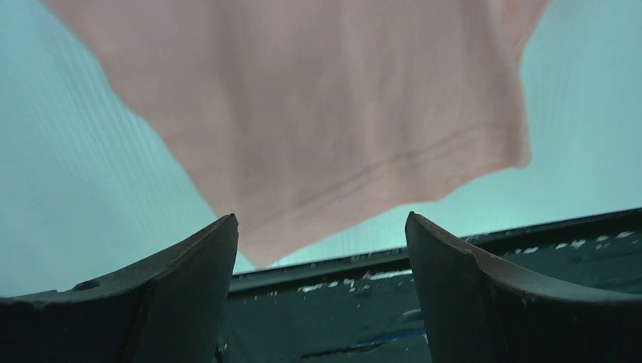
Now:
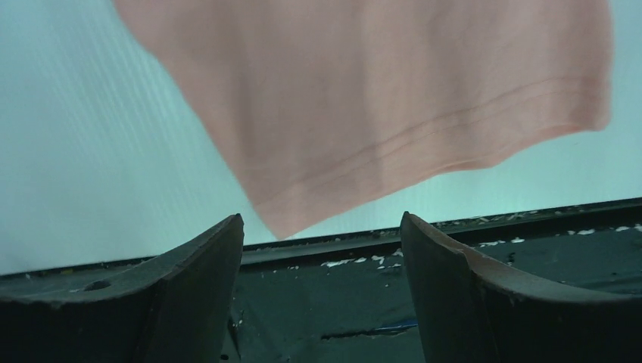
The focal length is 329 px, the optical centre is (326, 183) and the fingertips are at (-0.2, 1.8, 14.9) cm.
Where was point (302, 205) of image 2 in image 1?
[279, 236]
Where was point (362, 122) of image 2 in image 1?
[327, 164]
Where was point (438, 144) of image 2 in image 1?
[393, 181]
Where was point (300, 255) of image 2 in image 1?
[279, 282]
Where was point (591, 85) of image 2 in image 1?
[513, 131]
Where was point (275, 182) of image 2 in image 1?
[253, 218]
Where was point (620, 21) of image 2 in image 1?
[528, 82]
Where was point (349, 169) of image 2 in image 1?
[319, 204]
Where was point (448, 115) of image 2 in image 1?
[400, 157]
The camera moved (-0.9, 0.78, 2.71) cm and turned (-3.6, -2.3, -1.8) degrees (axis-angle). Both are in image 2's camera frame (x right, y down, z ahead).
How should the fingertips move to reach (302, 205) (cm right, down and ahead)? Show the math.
Match in image 1: (279, 236)
Lens distortion: small
Without the rotation = (279, 236) rotated by (3.6, 2.3, 1.8) degrees = (291, 213)
Parallax in x = 291 − 302 = -11 px
Pixels from centre = 291 − 326 = -35 px
Depth = (focal length × move right − pixels from centre × move ahead) / parallax = (329 × (-0.9) − (-35) × 2.71) / (-11) = (-296.1 − (-94.85)) / (-11) = -201.25 / (-11) = 18.3 cm
Right of the camera = (x − centre x) × depth / focal length = (302 − 326) × 18.3 / 329 = -1.3 cm
Down from the camera = (y − centre y) × depth / focal length = (205 − 183) × 18.3 / 329 = 1.2 cm
From the fingertips = (right, down, depth) − fingertips = (-1.3, 1.2, 18.3) − (-0.2, 1.8, 14.9) = (-1.1, -0.6, 3.4) cm
Would closing now pinch that exact spot? no
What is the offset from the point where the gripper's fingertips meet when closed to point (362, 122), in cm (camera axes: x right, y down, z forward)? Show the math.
Match in image 1: (327, 164)
Lens distortion: small
Without the rotation = (327, 164) rotated by (3.6, 2.3, 1.8) degrees = (341, 143)
Parallax in x = 341 − 362 = -21 px
Pixels from centre = 341 − 326 = 15 px
Depth = (focal length × move right − pixels from centre × move ahead) / parallax = (329 × (-0.9) − 15 × 2.71) / (-21) = (-296.1 − 40.65) / (-21) = -336.75 / (-21) = 16.0 cm
Right of the camera = (x − centre x) × depth / focal length = (362 − 326) × 16.0 / 329 = 1.8 cm
Down from the camera = (y − centre y) × depth / focal length = (122 − 183) × 16.0 / 329 = -3.0 cm
From the fingertips = (right, down, depth) − fingertips = (1.8, -3.0, 16.0) − (-0.2, 1.8, 14.9) = (2.0, -4.8, 1.1) cm
Would closing now pinch that exact spot? no
